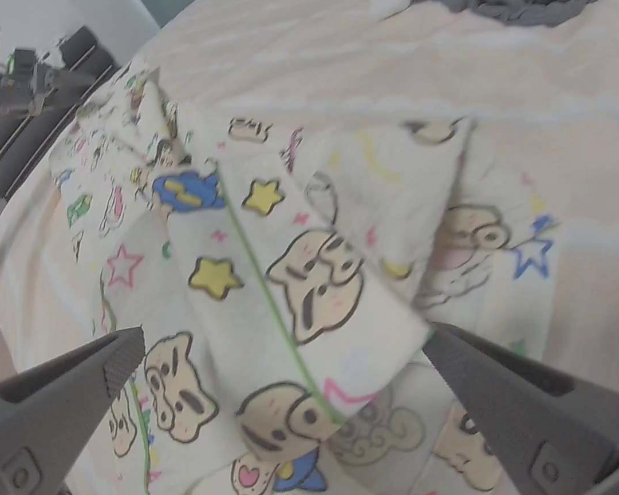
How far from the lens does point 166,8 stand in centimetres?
151.4

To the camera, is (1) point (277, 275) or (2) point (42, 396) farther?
(1) point (277, 275)

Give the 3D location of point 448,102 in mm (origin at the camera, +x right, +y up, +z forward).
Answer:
(96, 92, 174)

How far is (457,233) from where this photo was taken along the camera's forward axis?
134 millimetres

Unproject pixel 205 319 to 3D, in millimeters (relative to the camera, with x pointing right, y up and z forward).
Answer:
(-43, -31, 121)

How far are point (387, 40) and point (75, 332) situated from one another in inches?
14.58

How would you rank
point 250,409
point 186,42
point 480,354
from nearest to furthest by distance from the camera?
point 480,354 < point 250,409 < point 186,42

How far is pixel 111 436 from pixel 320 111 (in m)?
0.273

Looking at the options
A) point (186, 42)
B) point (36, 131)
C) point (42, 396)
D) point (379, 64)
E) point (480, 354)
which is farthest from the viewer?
point (36, 131)

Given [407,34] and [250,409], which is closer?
[250,409]

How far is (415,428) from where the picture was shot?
0.114 m

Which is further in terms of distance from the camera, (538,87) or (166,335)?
(538,87)

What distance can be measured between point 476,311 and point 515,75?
0.160 metres

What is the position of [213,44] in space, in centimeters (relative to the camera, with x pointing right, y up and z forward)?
(-14.4, 30.6, 36.7)

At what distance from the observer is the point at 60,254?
0.836 feet

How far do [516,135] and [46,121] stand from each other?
2.121 metres

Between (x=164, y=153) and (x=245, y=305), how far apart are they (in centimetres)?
17.7

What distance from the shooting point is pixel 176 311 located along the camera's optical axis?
0.420 feet

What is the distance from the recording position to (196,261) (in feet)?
0.429

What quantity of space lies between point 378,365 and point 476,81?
0.192 m

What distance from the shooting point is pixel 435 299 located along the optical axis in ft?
0.436

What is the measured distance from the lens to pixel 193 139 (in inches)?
9.11

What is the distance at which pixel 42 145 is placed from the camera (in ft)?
4.186
